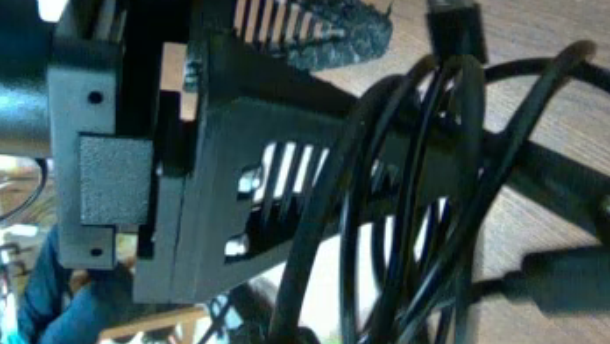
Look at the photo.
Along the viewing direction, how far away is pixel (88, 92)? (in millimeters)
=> 108
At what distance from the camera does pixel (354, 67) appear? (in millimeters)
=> 414
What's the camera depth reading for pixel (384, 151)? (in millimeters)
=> 135
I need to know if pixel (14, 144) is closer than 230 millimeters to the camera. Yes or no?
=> Yes
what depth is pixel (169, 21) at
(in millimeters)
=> 142
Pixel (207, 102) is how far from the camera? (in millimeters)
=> 107
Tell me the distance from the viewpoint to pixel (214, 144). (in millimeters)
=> 112
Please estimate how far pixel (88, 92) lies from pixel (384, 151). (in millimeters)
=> 67
